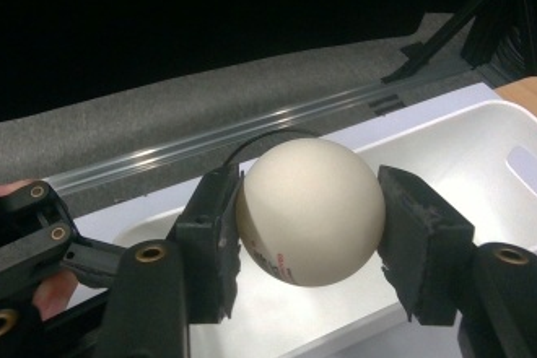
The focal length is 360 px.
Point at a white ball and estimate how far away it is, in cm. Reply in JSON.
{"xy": [308, 210], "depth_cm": 8.1}
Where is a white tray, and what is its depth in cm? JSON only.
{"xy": [497, 144], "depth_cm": 25.9}
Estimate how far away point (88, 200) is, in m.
1.13
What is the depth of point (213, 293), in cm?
7.6
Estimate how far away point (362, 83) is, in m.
1.35
